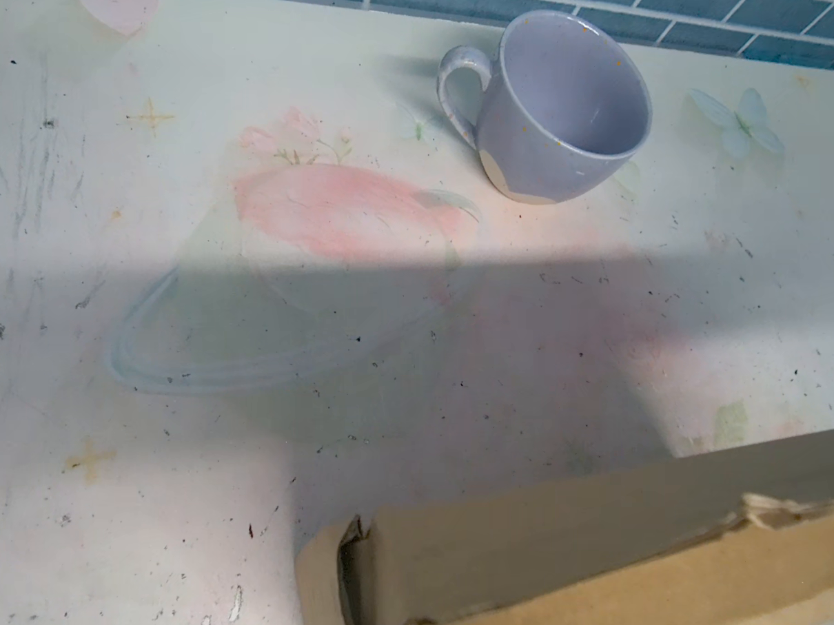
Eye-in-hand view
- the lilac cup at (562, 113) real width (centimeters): 12
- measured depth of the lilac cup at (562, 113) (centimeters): 37
